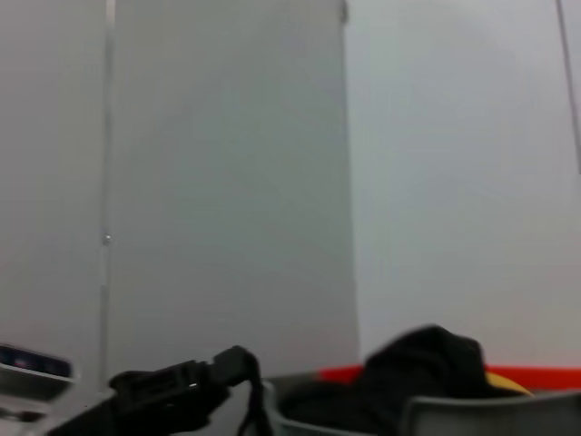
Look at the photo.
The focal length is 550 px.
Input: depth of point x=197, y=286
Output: Point x=197, y=286 sits 75.1 cm from the camera.
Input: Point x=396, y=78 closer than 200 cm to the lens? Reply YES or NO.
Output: YES
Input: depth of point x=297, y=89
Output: Point x=297, y=89 sits 87.6 cm from the camera.
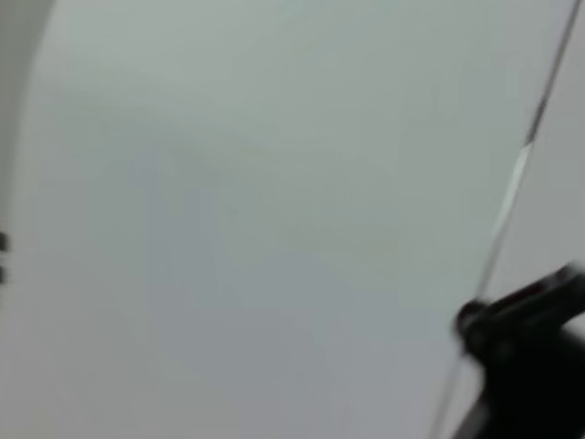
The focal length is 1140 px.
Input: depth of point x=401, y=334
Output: Point x=401, y=334 sits 75.5 cm from the camera.
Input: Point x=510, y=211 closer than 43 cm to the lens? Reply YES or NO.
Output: NO
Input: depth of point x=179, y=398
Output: Point x=179, y=398 sits 71.0 cm from the camera.
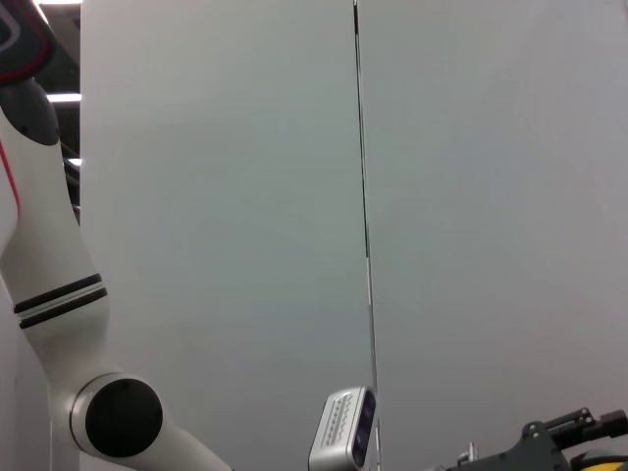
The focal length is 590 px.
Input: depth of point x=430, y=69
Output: Point x=430, y=69 sits 80.5 cm from the camera.
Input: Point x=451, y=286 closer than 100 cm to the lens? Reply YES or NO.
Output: YES
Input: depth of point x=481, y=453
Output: Point x=481, y=453 sits 74.3 cm from the camera.
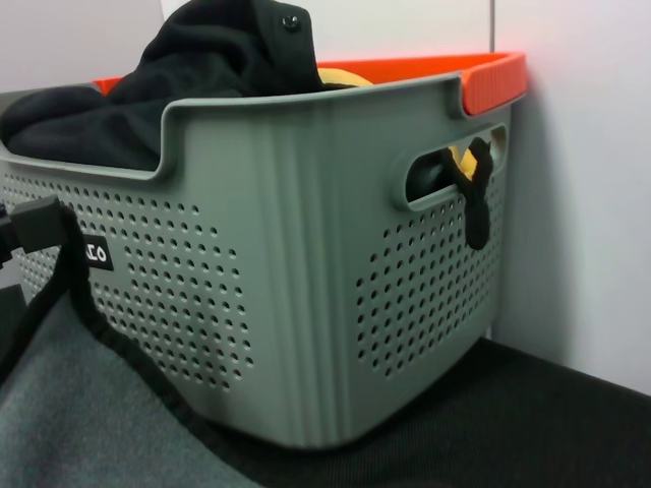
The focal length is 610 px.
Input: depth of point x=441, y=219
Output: Point x=441, y=219 sits 35.7 cm from the camera.
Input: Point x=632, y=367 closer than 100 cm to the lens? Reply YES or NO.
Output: YES
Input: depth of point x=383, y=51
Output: Point x=383, y=51 sits 51.1 cm from the camera.
